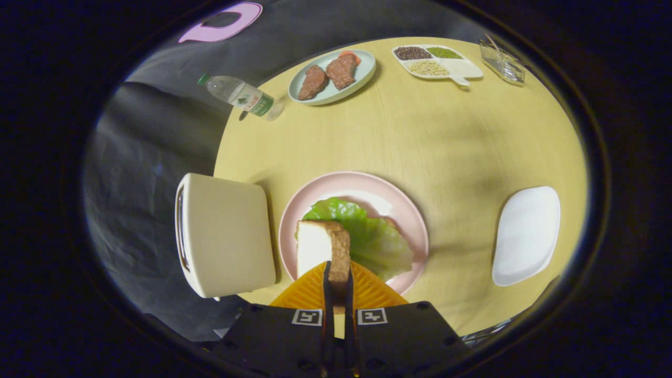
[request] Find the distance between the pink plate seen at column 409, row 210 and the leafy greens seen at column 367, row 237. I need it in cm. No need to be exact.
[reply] About 6 cm
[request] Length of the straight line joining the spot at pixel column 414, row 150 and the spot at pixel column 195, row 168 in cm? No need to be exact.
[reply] About 80 cm
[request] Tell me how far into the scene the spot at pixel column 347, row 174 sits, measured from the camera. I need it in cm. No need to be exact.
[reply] About 22 cm
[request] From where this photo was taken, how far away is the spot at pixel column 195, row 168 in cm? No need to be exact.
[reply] About 54 cm
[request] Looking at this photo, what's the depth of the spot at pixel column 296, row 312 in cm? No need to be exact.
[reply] About 6 cm
